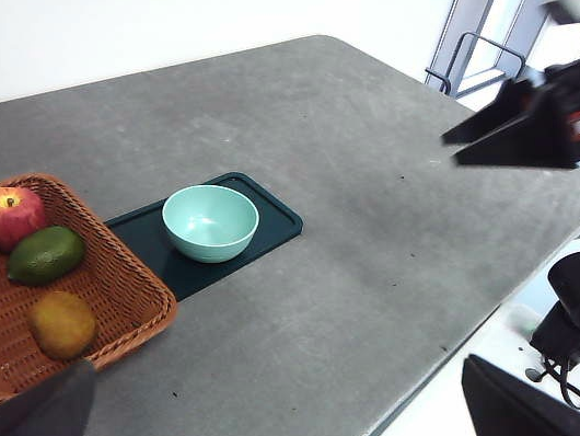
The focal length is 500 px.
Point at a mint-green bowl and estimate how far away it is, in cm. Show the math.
Location: (210, 220)
Edge pixels: (165, 224), (257, 224)
Span in pixels = 257 - 165 = 92 px
Real span ~ 11.7 cm
Distance from the camera = focal length * real span / span in pixels = 500 * 11.7 / 92 = 63.6 cm
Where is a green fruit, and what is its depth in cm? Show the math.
Location: (51, 250)
Edge pixels: (32, 234), (55, 278)
Span in pixels = sqrt((55 - 32)**2 + (278 - 234)**2) = 50 px
Real span ~ 5.4 cm
Distance from the camera = focal length * real span / span in pixels = 500 * 5.4 / 50 = 54.0 cm
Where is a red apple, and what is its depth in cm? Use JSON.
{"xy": [11, 211], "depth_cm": 54.9}
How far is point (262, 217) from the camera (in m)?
0.725
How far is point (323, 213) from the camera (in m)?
0.763
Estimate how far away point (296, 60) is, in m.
1.160
